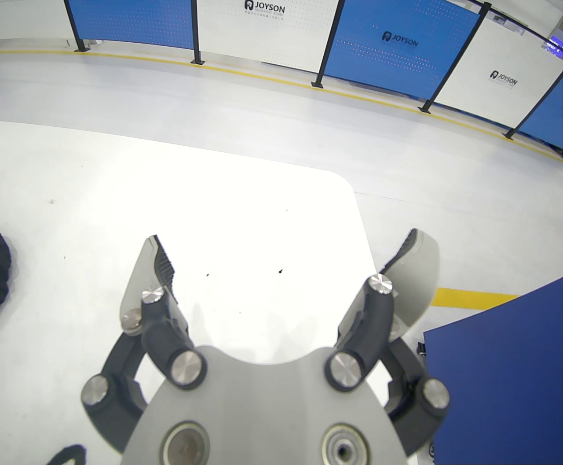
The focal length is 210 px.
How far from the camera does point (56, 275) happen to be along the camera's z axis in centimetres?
23.2

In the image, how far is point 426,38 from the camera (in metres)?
1.948

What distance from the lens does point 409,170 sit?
163.5cm

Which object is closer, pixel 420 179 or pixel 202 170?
pixel 202 170

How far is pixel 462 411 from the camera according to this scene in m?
0.542

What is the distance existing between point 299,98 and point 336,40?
769 millimetres

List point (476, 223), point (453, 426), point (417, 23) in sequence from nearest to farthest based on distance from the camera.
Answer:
point (453, 426) → point (476, 223) → point (417, 23)

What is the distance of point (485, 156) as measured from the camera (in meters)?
2.065

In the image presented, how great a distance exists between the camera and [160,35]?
213.9 centimetres

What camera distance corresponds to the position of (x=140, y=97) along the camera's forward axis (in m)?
1.693

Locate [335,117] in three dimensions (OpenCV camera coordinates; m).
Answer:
(0.634, -1.067, 1.969)

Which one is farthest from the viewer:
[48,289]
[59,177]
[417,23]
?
[417,23]

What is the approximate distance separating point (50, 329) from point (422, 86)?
11.363ft

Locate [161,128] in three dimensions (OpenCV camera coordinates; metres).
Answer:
(-0.765, -0.704, 1.466)

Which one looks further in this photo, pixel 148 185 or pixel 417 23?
pixel 417 23

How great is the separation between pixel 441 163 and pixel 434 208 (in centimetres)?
71.6

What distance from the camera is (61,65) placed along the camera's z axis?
196.3 cm

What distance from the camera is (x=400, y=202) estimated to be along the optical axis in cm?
138.5

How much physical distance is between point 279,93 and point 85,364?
245.0 centimetres

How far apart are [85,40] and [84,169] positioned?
3.473m

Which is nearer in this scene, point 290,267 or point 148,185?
point 290,267

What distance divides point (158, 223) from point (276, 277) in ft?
0.593

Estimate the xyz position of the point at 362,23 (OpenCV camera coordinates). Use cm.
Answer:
(94.5, -205.8, 193.0)
